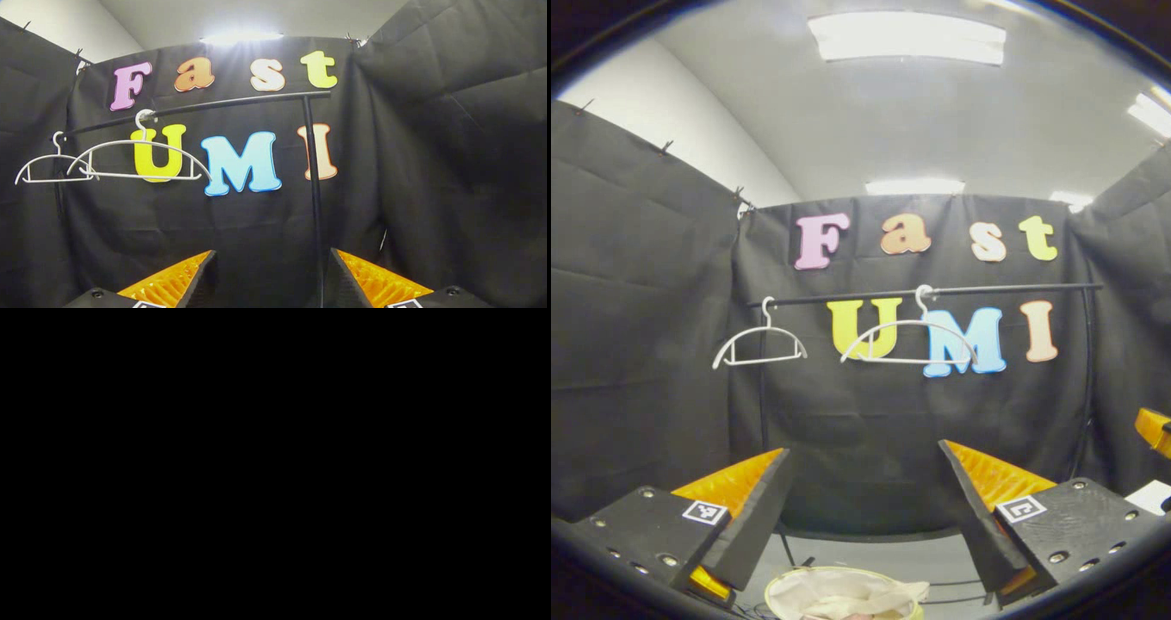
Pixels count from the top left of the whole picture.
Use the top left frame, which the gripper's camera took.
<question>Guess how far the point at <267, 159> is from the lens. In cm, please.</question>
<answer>It's about 106.8 cm away.</answer>
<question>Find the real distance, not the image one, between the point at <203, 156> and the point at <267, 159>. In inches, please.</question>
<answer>My estimate is 12.3 in.</answer>
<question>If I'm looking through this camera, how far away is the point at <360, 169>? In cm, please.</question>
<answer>Depth: 107.5 cm.</answer>
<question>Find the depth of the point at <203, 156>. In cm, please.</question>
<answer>It's about 104.4 cm away.</answer>
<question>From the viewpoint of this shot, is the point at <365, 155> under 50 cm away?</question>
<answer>no</answer>
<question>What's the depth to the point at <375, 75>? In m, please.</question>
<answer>The point at <375, 75> sits about 1.070 m away.</answer>
